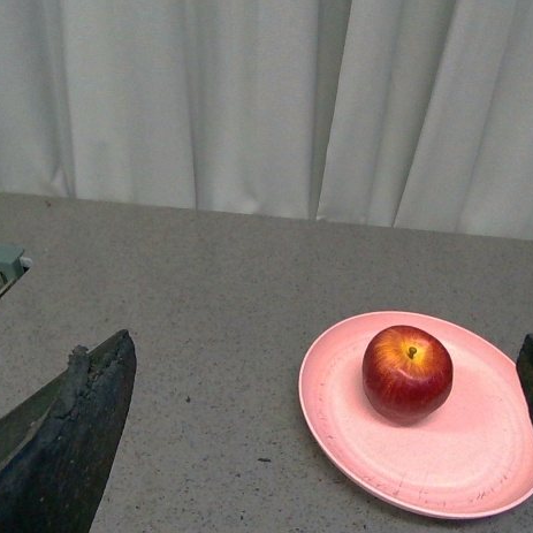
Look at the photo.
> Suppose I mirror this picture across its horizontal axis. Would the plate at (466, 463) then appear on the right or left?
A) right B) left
A) right
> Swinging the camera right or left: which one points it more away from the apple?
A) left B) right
A) left
